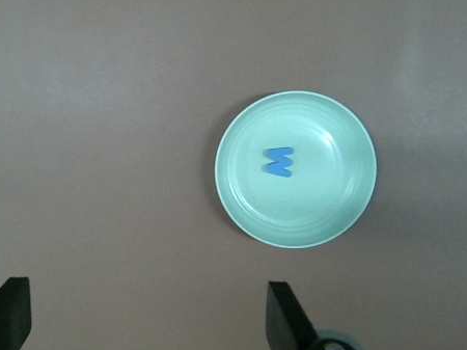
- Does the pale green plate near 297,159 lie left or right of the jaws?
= right
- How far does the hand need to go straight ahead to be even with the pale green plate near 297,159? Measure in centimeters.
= 36.2
